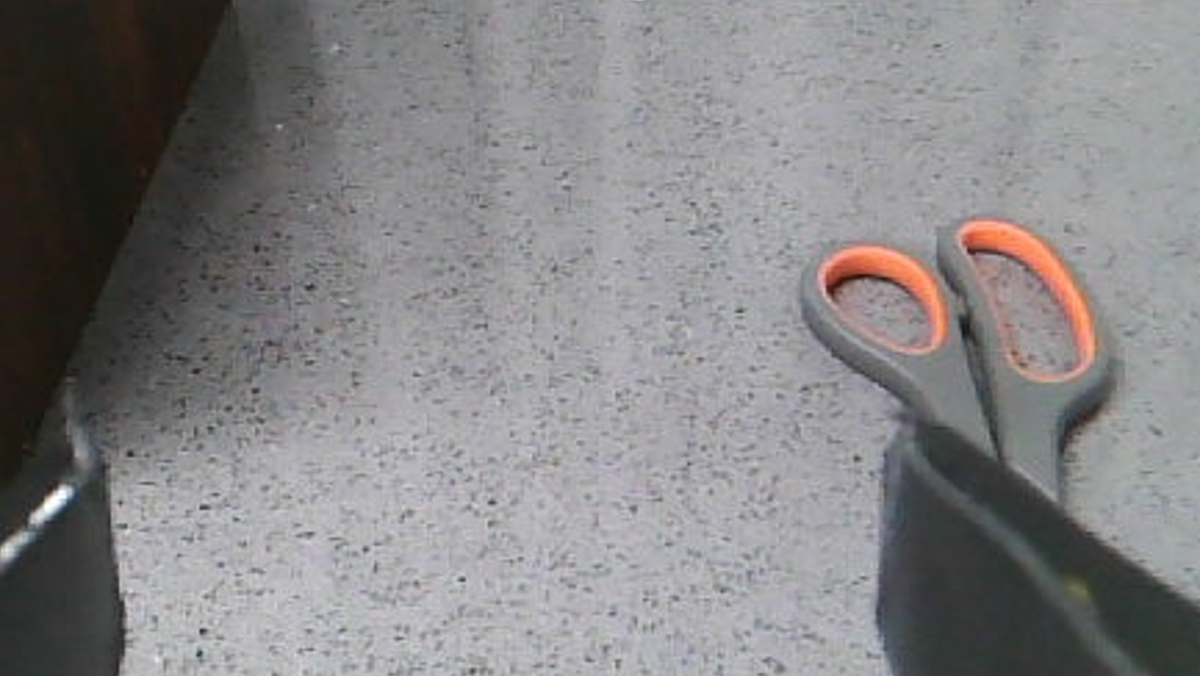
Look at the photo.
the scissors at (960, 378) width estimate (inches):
3.0
